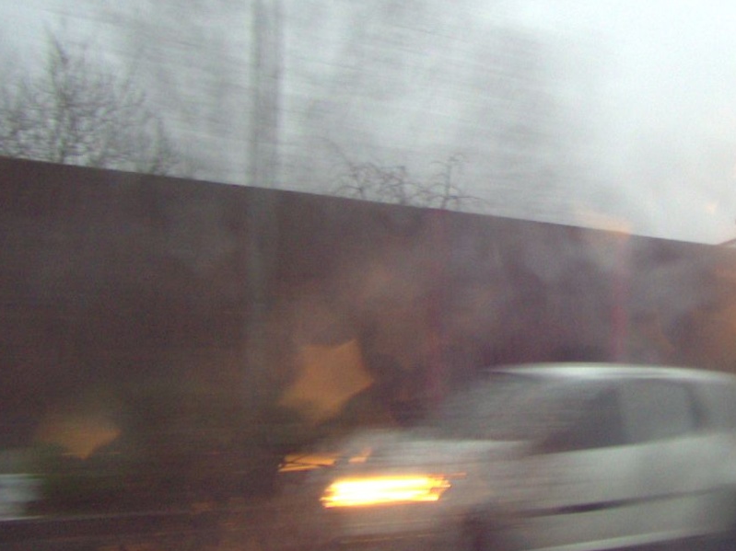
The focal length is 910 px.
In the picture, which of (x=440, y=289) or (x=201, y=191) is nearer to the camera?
(x=201, y=191)

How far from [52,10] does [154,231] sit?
483mm

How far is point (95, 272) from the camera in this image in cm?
224

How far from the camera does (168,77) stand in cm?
231

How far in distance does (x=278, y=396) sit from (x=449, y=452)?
2.04 feet

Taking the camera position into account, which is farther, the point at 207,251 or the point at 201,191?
the point at 207,251

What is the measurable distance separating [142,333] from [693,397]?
5389 mm

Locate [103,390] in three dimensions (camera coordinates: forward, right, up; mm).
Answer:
(1969, -536, -233)

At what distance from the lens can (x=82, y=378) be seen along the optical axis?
2.00 m

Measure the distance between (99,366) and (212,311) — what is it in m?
0.29

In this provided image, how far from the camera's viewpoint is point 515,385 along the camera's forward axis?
2233 millimetres

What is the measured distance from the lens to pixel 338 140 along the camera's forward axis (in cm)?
232

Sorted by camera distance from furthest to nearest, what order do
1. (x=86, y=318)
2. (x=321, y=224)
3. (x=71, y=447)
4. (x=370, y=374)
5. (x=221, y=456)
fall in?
(x=370, y=374), (x=221, y=456), (x=86, y=318), (x=71, y=447), (x=321, y=224)

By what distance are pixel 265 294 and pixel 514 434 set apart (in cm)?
70

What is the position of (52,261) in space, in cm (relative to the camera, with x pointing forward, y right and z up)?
(199, -63, 2)

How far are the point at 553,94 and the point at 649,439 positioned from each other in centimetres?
425

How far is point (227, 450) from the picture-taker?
2.28 metres

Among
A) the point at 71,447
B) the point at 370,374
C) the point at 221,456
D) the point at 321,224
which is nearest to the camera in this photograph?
the point at 321,224

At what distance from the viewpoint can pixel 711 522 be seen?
6417 mm

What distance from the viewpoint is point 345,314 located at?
270 cm

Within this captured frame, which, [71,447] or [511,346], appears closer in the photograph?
[71,447]

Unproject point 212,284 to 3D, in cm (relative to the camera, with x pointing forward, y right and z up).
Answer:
(224, -36, -3)

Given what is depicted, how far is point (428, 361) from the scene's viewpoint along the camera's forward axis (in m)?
2.60
